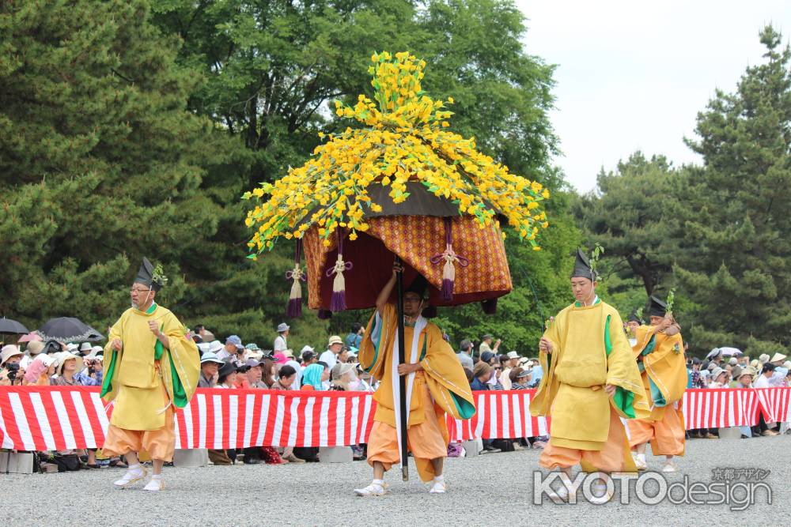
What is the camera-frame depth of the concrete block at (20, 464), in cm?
1207.0
